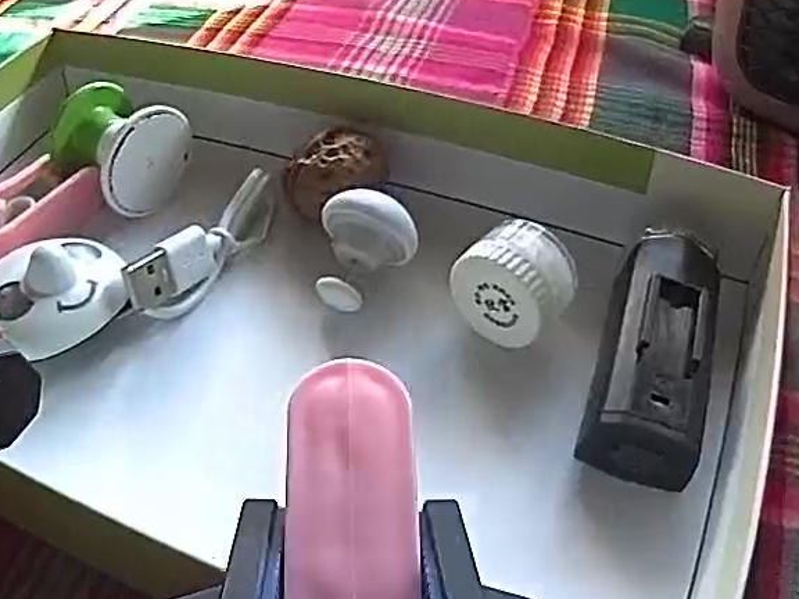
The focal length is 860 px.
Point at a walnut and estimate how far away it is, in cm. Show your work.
Location: (333, 161)
Opposite edges: (285, 196), (376, 144)
Span in the image = √((376 − 285)² + (196 − 144)²) = 105 px
Real span ≈ 2.9 cm
Depth = focal length × real span / span in the image = 860 × 2.9 / 105 = 23.8 cm
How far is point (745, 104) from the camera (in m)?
0.276
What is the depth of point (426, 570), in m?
0.103
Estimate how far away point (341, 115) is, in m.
0.245
